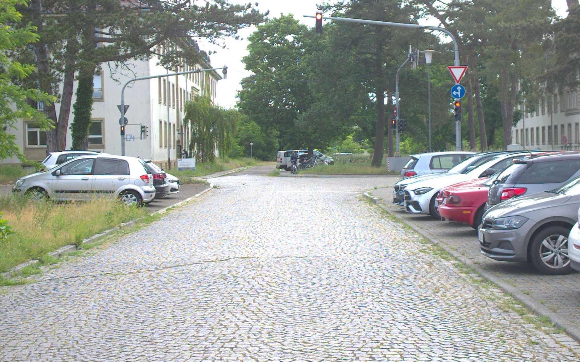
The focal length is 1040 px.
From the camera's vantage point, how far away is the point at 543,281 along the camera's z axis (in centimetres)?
1242

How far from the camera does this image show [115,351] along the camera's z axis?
7.89m

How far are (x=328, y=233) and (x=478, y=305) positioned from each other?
8599 mm

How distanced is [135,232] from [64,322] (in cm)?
1141

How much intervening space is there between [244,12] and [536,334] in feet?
128

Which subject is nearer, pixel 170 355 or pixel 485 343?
pixel 170 355

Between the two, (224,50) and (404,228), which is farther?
(224,50)

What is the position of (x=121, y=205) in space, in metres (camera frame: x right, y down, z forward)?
(-3.96, 0.67, 24.57)

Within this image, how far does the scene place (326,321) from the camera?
9.27 meters

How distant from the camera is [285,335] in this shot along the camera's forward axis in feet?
27.8

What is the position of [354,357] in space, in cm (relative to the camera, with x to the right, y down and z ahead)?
(49, 131, 759)

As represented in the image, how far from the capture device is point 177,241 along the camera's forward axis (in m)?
17.9

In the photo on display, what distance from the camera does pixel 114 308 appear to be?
10.2 m

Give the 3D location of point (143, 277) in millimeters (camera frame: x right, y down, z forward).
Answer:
(-1759, 1215, 12639)

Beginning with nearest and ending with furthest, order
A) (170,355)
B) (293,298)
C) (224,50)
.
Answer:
(170,355), (293,298), (224,50)

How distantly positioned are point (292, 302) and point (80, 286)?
303cm

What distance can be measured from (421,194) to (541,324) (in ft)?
44.5

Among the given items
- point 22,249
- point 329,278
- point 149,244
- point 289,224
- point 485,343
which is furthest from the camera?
point 289,224

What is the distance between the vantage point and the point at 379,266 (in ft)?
44.7

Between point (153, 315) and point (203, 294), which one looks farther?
point (203, 294)

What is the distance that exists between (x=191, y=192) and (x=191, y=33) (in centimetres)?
1238

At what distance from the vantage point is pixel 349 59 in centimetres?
6858

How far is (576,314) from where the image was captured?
9.88m
